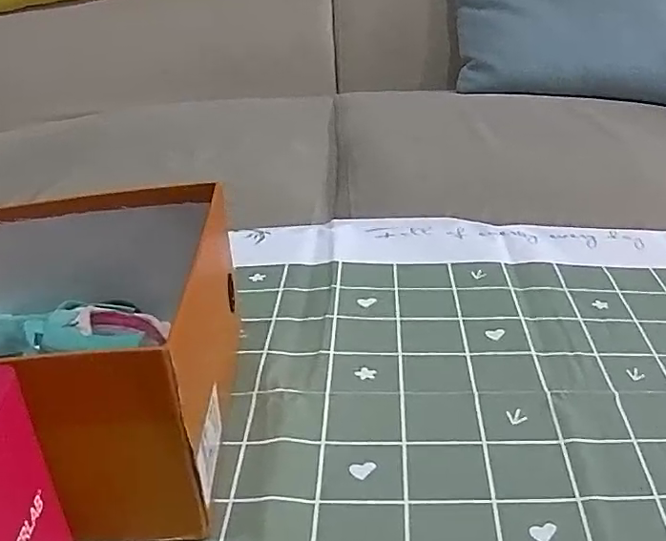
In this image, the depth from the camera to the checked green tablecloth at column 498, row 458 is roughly 14.7 inches.
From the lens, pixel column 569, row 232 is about 25.9 inches away.
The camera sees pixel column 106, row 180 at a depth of 34.2 inches.
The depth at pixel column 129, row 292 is 19.2 inches.
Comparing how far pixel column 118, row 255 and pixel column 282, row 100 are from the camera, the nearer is pixel column 118, row 255.
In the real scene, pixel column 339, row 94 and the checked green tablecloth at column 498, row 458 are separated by 36.3 inches, point to point.
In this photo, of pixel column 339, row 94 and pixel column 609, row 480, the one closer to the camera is pixel column 609, row 480.
